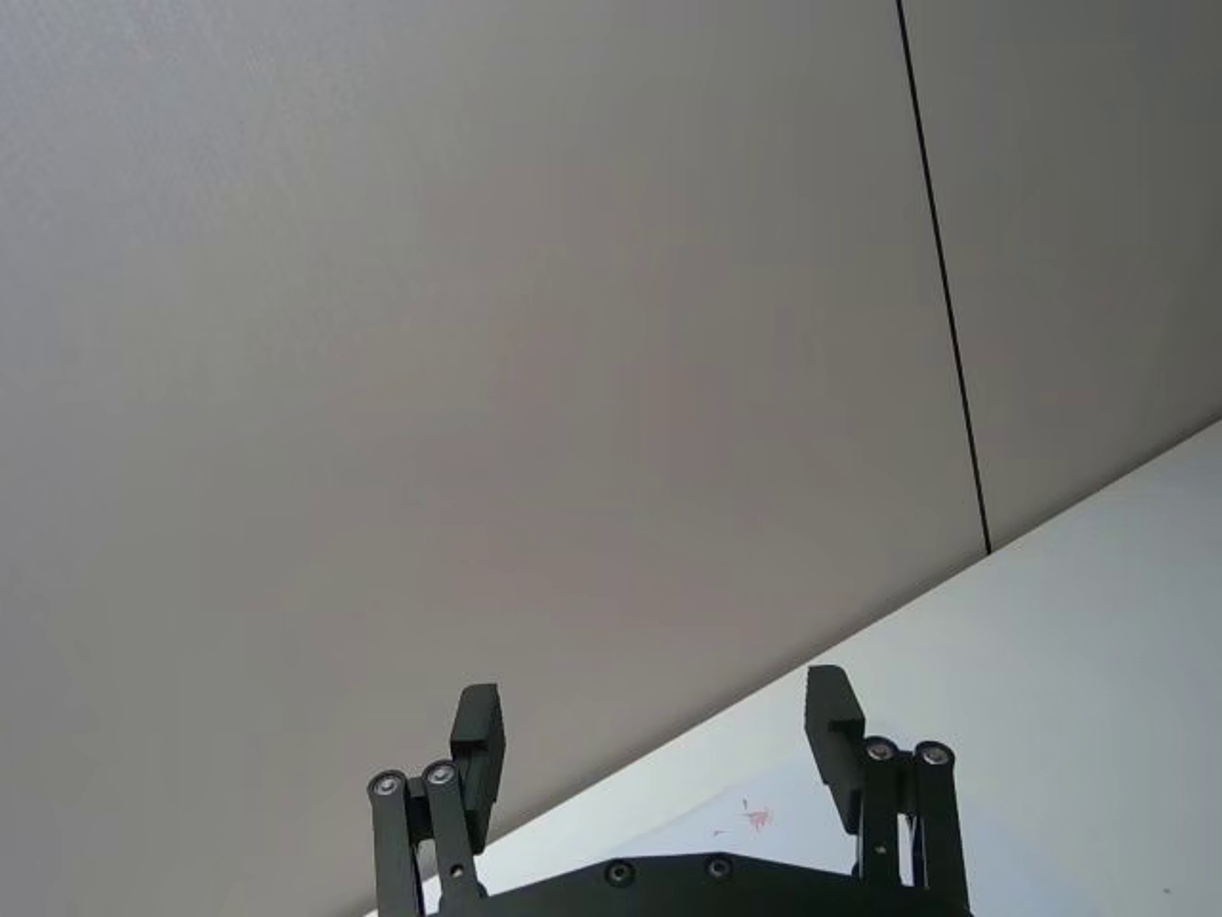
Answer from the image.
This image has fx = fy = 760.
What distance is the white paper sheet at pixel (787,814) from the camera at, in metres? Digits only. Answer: 0.355
